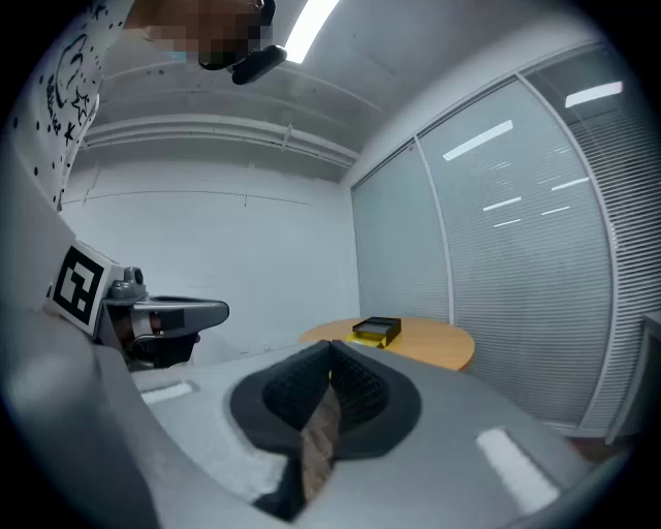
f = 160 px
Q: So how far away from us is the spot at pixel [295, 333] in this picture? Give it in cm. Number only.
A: 170.4
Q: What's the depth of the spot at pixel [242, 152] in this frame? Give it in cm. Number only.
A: 175.5
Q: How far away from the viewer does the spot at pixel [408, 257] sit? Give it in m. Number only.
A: 1.338
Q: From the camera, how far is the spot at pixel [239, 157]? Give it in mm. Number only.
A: 1725
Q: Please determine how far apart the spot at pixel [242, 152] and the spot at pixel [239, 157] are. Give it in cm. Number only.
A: 11.4
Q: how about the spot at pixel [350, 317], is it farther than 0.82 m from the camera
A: Yes.
